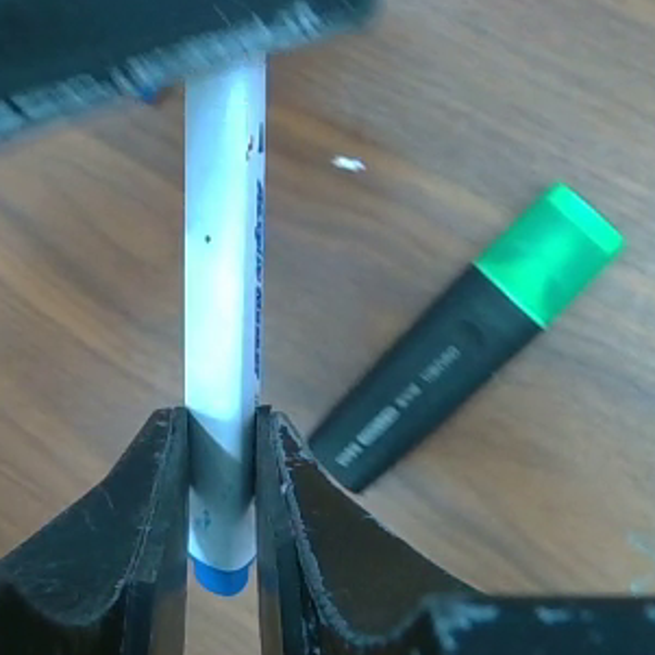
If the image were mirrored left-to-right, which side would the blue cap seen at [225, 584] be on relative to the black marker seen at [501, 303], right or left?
right
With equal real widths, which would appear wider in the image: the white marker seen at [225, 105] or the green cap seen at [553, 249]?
the white marker
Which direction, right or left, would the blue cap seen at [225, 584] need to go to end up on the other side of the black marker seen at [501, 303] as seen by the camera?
right
